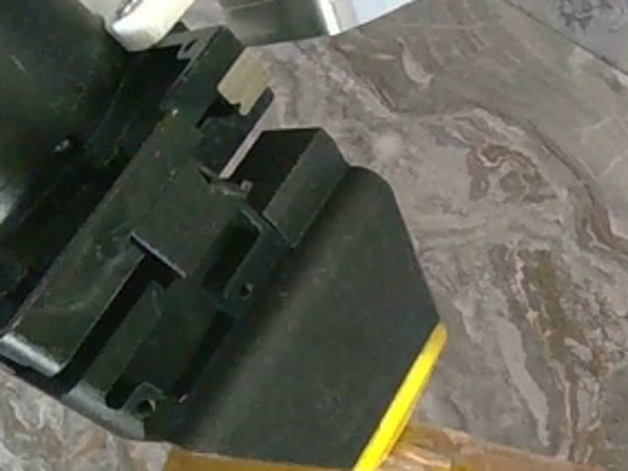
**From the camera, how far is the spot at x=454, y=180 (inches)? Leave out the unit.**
18.9

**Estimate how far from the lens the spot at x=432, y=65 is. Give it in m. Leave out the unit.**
0.540

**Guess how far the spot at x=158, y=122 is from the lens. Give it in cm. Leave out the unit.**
13.4

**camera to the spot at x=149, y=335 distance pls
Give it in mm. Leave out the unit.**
144

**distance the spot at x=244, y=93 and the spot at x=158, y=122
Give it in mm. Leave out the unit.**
17

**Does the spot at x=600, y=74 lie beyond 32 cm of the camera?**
yes

